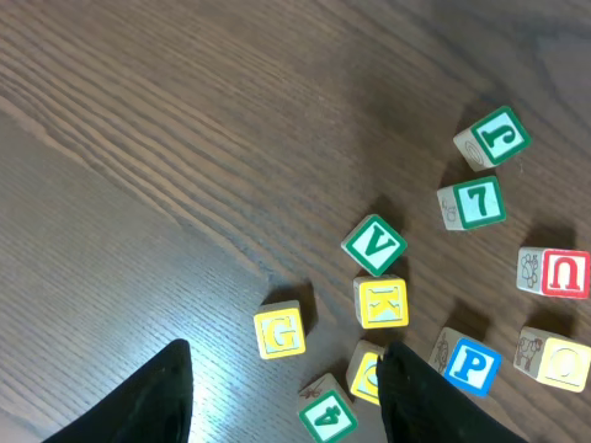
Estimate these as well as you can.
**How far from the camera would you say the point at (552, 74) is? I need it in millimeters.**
The point at (552, 74) sits about 293 mm away.

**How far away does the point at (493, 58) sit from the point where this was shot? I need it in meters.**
Close to 0.293 m.

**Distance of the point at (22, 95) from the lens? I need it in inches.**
About 11.7 in from the camera.

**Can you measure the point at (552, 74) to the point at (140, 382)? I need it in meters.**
~0.336 m

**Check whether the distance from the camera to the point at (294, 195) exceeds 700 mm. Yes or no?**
No.

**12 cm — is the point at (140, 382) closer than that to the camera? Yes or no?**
Yes.

